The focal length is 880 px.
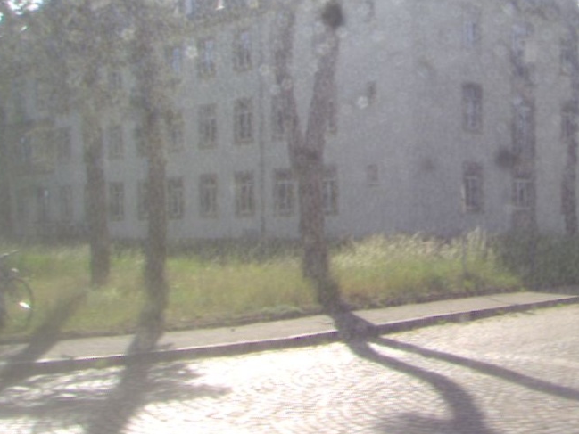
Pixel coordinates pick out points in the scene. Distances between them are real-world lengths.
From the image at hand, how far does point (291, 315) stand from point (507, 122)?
2914 cm

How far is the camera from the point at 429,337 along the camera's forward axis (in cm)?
1234

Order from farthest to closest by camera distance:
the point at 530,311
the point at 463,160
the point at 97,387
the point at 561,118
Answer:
the point at 561,118, the point at 463,160, the point at 530,311, the point at 97,387

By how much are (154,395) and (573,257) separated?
16174 mm

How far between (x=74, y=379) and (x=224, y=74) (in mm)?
37411

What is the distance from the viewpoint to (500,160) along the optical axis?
40651 millimetres

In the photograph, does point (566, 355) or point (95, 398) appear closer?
point (95, 398)

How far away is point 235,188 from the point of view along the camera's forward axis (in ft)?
149

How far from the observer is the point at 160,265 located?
2011 centimetres

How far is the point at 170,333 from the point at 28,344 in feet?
6.01

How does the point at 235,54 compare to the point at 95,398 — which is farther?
the point at 235,54

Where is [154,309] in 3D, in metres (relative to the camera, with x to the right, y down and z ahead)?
(-2.03, 1.39, 14.11)

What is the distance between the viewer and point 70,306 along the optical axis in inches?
564

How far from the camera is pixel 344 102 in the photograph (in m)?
39.6

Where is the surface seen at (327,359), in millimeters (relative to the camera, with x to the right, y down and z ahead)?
(473, 1605, 10291)

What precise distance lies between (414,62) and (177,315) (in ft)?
81.5

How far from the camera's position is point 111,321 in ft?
43.6

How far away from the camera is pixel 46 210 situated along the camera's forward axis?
61.2 m

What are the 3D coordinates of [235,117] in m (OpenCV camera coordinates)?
(-2.55, -4.86, 45.48)

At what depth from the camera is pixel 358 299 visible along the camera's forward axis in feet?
51.8

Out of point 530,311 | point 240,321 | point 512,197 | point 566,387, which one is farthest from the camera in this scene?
point 512,197

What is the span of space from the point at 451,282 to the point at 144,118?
22.4ft

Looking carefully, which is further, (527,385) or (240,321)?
(240,321)
